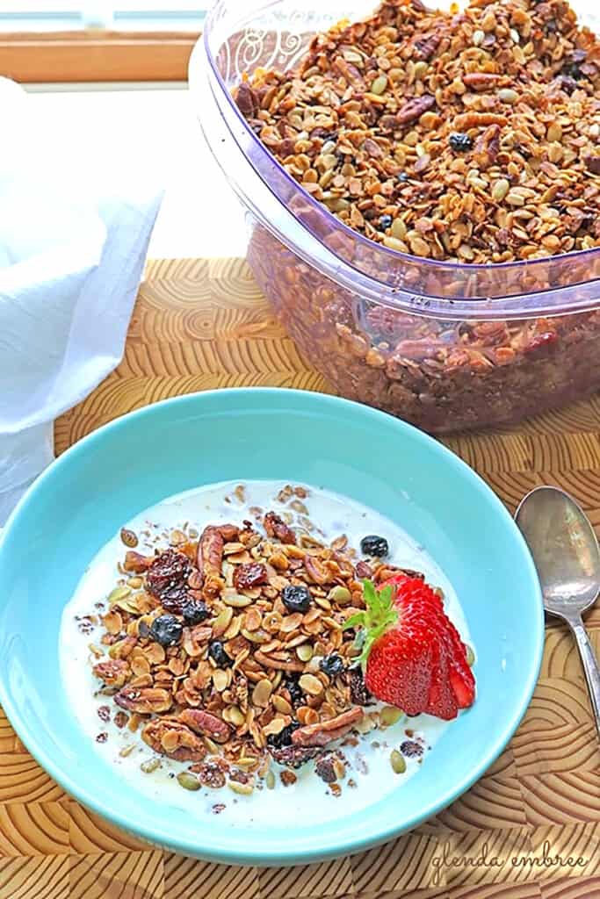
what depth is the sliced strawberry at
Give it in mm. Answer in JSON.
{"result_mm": 630}
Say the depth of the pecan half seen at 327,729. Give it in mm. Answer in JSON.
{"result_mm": 637}
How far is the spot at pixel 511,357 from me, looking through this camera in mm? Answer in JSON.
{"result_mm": 711}
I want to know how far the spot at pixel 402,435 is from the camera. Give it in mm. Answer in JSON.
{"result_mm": 713}
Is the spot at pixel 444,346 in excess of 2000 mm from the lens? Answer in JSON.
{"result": false}
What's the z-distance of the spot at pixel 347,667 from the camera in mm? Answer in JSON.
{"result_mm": 652}
